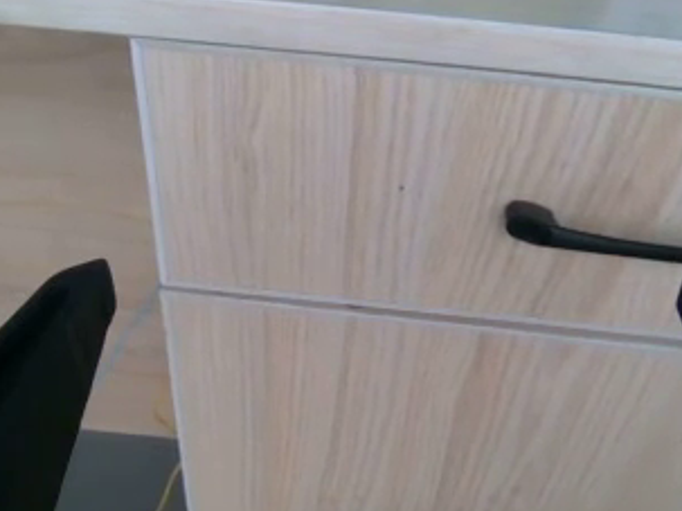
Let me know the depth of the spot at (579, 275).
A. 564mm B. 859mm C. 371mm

C

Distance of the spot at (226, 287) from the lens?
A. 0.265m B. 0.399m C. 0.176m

B

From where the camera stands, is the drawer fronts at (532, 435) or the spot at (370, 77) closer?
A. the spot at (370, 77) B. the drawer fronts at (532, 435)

A

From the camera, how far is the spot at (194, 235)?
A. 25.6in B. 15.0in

B

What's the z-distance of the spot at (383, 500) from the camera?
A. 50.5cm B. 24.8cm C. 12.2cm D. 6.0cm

A

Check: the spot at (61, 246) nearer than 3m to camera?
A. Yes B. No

A

